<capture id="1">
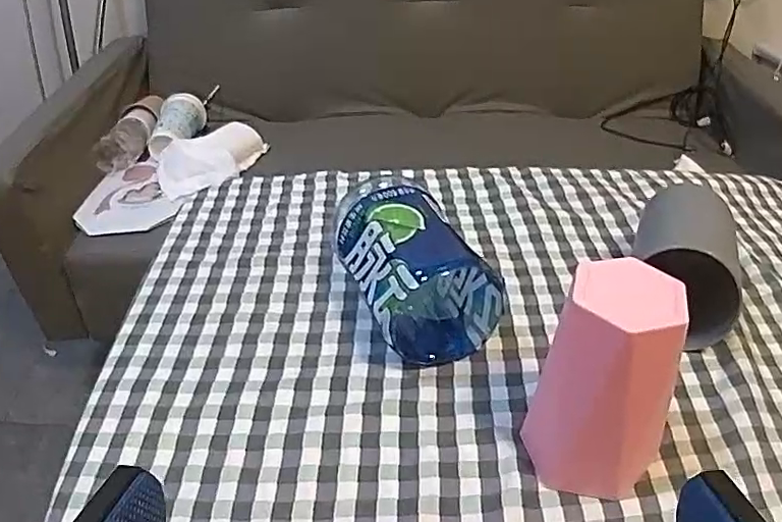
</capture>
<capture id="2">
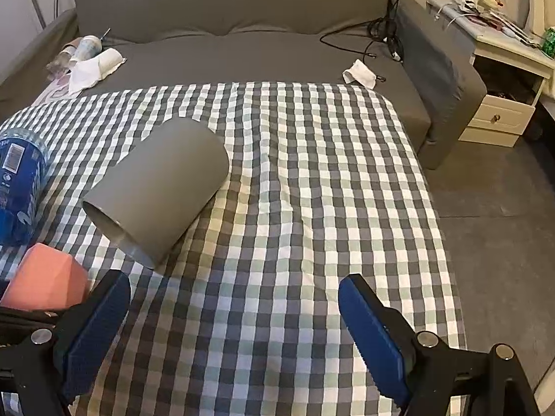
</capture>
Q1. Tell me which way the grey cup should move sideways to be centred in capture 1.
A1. Left

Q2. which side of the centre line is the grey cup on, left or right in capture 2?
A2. Left

